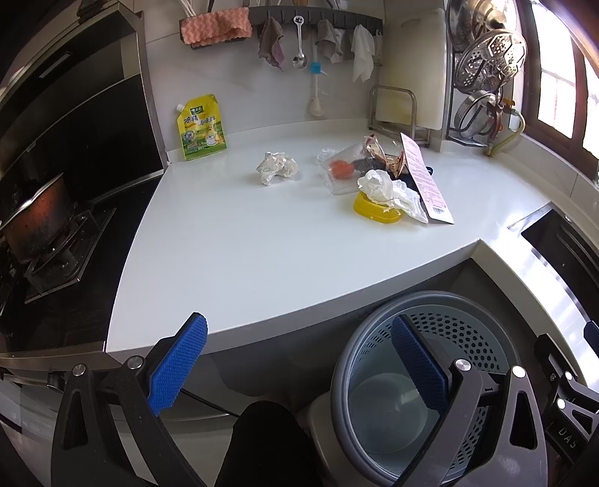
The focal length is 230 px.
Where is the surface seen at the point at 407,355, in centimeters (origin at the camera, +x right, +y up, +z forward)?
(4.9, -4.8, 8.9)

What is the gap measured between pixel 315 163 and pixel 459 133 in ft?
1.523

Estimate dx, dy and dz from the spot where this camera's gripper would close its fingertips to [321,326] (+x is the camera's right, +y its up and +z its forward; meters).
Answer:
(0.025, -0.053, 0.125)

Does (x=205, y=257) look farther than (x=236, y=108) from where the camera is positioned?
No

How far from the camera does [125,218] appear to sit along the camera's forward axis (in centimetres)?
35.3

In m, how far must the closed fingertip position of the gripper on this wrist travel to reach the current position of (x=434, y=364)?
0.081

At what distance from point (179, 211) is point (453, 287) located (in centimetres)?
49.8

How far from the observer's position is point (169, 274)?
0.239m

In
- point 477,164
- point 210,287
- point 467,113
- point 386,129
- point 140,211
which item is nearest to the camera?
point 210,287

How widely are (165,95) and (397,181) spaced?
630mm

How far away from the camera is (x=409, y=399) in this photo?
0.366 meters

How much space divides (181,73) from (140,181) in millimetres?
322

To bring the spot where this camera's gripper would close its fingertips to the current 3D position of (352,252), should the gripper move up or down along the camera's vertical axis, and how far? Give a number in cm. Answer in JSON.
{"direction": "up", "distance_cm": 3.3}

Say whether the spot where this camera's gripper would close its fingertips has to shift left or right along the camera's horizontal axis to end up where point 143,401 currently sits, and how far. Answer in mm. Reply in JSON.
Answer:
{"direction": "left", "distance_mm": 46}

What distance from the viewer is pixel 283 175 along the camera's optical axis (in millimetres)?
398

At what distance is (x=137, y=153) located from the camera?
45.9 centimetres

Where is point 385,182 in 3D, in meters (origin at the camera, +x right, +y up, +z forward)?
(0.112, 0.090, 0.277)

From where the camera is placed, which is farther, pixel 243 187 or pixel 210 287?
pixel 243 187

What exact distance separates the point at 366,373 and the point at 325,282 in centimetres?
28.0

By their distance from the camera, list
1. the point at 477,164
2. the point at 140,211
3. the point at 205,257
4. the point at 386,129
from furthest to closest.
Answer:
the point at 386,129
the point at 477,164
the point at 140,211
the point at 205,257

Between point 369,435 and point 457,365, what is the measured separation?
1.371ft

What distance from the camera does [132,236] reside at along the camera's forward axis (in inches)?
11.96

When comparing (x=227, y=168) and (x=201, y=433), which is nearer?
(x=227, y=168)

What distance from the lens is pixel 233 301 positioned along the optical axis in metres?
0.209

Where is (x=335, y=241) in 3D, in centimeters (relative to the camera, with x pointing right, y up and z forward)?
(4.1, 1.2, 26.6)

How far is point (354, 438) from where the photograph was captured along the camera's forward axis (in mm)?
161

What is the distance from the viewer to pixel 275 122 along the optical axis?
0.613 meters
